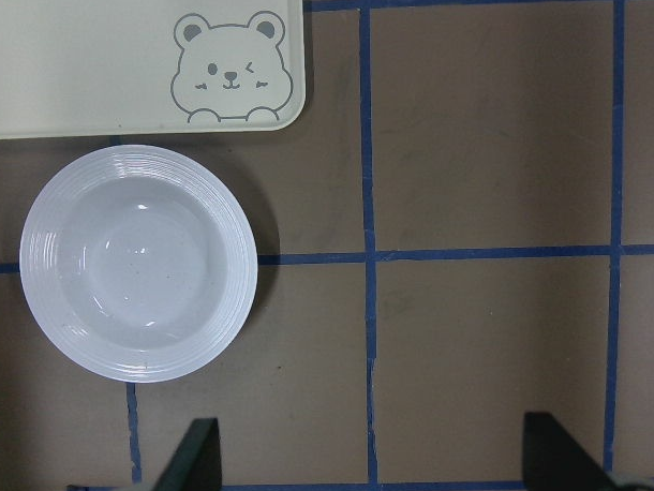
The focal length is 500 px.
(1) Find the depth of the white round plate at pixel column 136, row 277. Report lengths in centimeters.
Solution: Roughly 49.2 cm
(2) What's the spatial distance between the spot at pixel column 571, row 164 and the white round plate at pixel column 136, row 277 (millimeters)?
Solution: Roughly 437 mm
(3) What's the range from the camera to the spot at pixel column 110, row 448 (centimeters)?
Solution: Roughly 51.7 cm
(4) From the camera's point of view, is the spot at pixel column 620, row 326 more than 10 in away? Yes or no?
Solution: Yes
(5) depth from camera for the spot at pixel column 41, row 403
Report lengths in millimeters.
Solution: Roughly 514 mm
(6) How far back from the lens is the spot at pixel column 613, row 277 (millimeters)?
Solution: Roughly 480 mm
